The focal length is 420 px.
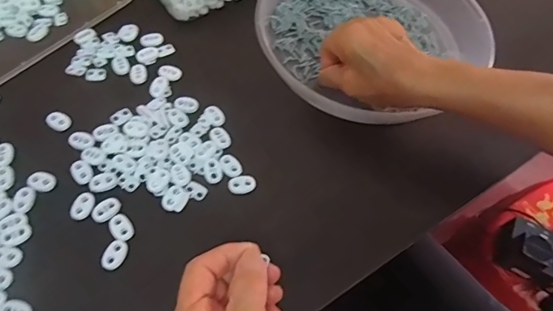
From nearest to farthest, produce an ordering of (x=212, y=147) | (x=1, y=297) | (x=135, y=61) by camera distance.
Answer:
(x=1, y=297)
(x=212, y=147)
(x=135, y=61)

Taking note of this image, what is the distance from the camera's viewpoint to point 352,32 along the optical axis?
1.162 feet

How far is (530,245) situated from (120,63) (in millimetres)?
622

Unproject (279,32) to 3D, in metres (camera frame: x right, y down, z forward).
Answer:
(0.002, -0.136, 0.458)

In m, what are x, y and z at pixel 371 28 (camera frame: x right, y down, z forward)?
(0.080, -0.108, 0.355)

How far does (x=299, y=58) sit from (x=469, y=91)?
17.4 cm

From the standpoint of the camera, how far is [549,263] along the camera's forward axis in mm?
641

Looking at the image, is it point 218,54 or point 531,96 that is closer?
point 531,96

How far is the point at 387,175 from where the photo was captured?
41.6 centimetres

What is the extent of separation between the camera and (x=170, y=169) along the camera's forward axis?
365 millimetres

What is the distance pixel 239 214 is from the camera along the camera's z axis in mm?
372

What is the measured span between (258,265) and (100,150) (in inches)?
7.21

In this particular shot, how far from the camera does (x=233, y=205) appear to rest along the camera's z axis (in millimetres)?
371

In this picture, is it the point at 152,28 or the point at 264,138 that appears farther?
the point at 152,28

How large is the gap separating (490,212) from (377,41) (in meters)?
0.503

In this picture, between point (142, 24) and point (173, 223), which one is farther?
point (142, 24)

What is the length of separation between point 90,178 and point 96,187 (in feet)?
0.035

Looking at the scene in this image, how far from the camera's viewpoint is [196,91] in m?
0.414

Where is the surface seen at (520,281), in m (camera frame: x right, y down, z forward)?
(0.368, 0.189, 0.685)

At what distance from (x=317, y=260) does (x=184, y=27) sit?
0.929 ft

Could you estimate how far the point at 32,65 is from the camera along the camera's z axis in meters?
0.410

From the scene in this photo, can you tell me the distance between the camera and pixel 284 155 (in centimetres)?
40.5

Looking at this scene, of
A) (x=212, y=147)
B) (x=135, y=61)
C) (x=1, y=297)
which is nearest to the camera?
(x=1, y=297)
